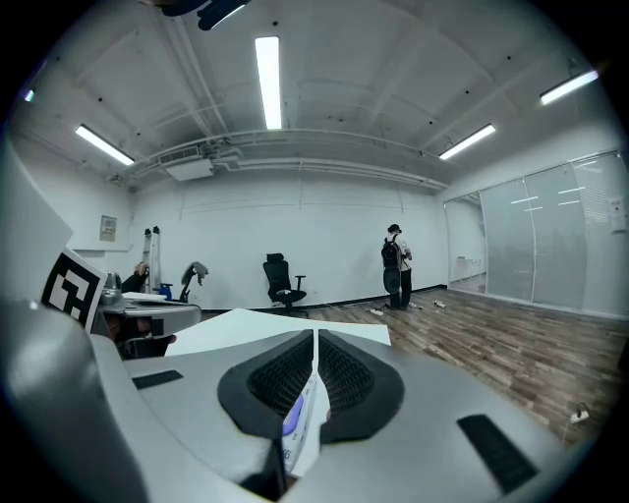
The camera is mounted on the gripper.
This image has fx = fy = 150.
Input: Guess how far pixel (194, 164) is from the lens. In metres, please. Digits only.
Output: 1.885
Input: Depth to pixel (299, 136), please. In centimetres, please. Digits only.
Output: 221.4
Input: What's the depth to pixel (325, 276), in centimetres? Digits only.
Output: 290.9
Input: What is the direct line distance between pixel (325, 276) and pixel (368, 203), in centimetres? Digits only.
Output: 183.9
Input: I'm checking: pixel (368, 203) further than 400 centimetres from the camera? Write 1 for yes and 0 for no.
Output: 0
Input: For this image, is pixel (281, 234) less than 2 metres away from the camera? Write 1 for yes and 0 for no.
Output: 0
